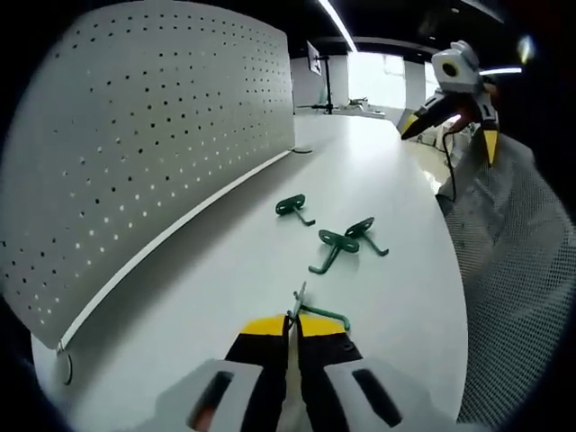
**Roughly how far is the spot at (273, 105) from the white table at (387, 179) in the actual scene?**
The distance of the spot at (273, 105) from the white table at (387, 179) is about 0.304 m.

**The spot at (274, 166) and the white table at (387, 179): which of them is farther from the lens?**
Ranking the spot at (274, 166) and the white table at (387, 179) by depth, the farther comes out as the spot at (274, 166).

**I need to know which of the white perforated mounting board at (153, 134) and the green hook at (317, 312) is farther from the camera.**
Of the pair the white perforated mounting board at (153, 134) and the green hook at (317, 312), the one farther out is the white perforated mounting board.

